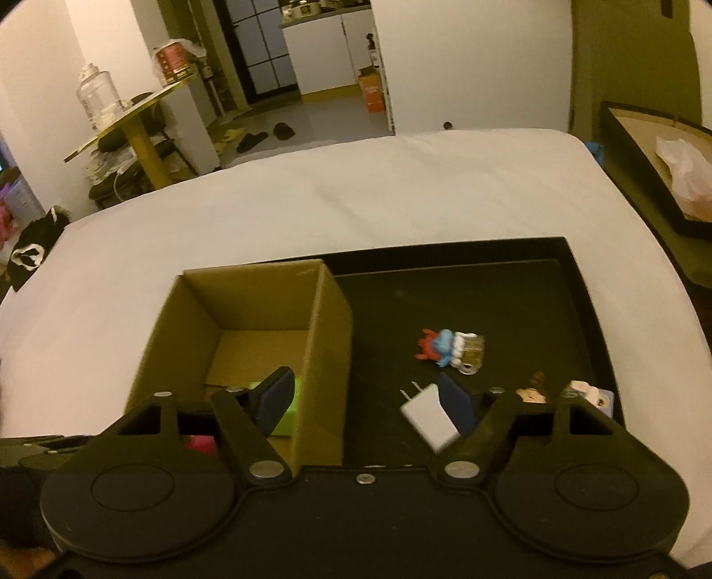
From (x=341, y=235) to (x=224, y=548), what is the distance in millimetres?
421

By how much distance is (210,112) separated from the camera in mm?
2560

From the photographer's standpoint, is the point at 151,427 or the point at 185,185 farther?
the point at 185,185

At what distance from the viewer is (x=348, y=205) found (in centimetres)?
48.5

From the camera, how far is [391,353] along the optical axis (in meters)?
0.301

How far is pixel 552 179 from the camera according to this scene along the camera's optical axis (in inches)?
17.23

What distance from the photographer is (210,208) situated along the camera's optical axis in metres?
0.581

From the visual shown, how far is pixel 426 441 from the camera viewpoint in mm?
234

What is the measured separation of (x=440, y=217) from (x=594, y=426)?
0.389 metres

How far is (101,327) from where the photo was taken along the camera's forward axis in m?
0.421

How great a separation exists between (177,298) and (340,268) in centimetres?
17.7

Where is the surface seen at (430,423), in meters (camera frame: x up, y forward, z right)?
(-0.099, 0.237, 0.049)

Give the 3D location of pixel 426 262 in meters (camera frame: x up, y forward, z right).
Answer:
(0.034, 0.348, 0.064)

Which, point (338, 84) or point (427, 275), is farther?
point (338, 84)

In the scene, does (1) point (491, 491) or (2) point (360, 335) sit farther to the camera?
(2) point (360, 335)

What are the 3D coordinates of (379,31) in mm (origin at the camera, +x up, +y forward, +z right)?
(1126, 1091, 57)

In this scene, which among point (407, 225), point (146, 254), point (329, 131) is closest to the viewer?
point (407, 225)

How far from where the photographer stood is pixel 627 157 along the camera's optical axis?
1.427 ft

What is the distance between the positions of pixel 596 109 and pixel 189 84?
301.4 cm

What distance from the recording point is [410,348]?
30.0 centimetres

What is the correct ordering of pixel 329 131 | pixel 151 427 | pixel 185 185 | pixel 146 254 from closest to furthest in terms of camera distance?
pixel 151 427 < pixel 146 254 < pixel 185 185 < pixel 329 131

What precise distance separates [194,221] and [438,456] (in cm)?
57.1

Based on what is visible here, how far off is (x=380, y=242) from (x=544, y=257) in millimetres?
202
